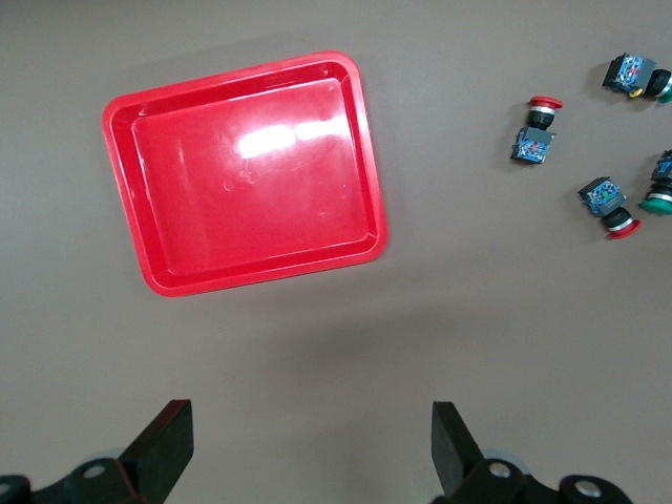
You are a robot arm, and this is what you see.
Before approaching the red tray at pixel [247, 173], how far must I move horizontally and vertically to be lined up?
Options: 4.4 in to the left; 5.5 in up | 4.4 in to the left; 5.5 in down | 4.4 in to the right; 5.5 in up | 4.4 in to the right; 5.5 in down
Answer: 4.4 in to the left; 5.5 in up
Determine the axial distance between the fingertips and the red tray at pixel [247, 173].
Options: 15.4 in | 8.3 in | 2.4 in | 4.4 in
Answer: 15.4 in
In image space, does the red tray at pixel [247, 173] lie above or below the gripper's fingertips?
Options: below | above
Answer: above
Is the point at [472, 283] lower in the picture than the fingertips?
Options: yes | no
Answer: no
